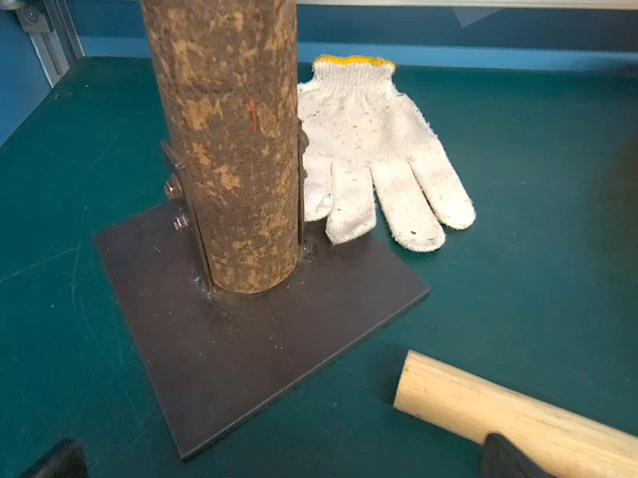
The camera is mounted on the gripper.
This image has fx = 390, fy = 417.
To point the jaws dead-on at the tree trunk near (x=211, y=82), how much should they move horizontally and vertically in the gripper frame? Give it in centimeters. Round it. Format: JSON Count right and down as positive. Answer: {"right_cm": -2, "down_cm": -7}
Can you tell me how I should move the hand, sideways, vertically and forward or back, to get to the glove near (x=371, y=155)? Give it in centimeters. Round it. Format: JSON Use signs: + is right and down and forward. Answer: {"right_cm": 6, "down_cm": 0, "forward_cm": 20}
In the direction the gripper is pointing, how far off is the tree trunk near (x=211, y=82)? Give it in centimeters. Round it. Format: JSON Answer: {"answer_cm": 7}
